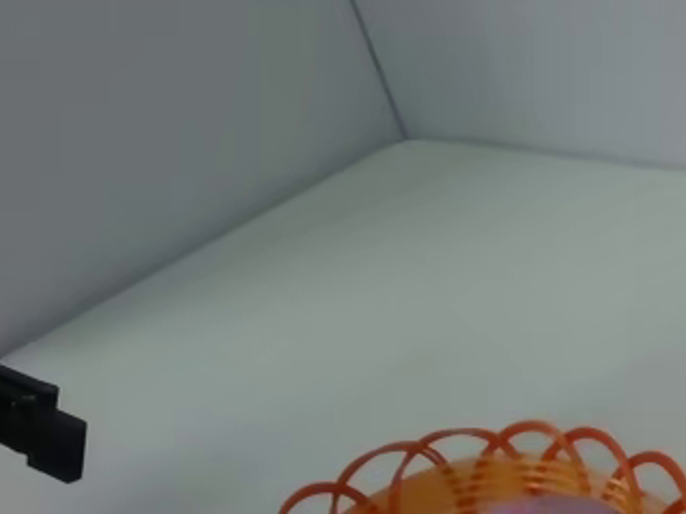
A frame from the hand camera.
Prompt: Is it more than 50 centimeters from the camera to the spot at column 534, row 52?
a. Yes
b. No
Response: a. Yes

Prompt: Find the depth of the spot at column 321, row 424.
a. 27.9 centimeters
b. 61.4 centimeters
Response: b. 61.4 centimeters

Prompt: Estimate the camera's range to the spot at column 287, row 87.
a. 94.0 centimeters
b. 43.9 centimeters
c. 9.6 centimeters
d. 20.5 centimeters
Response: a. 94.0 centimeters

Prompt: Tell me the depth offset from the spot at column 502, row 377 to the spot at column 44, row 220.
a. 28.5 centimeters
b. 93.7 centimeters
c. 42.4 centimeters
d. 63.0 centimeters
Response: a. 28.5 centimeters

